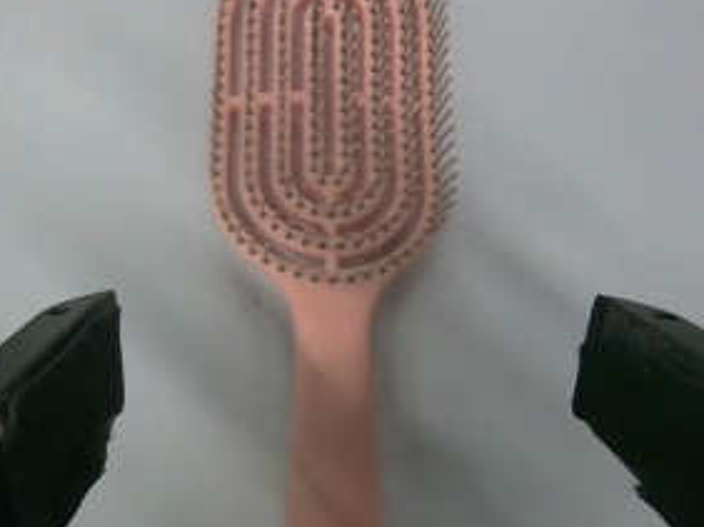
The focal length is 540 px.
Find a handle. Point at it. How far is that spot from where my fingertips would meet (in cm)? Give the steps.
Where the fingertips would meet: pixel (336, 323), depth ≈ 11.2 cm
Handle: pixel (333, 490), depth ≈ 14.9 cm
Forward = object depth − fingertip depth = 14.9 − 11.2 = 3.7 cm
Right of the fingertips ≈ 0.2 cm
Down from the fingertips ≈ 4.8 cm
Total distance = √(forward² + right² + down²) = √(3.7² + 0.2² + 4.8²) = 6.1 cm
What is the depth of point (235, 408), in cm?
16.2
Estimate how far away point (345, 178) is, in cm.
16.3
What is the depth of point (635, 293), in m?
0.17
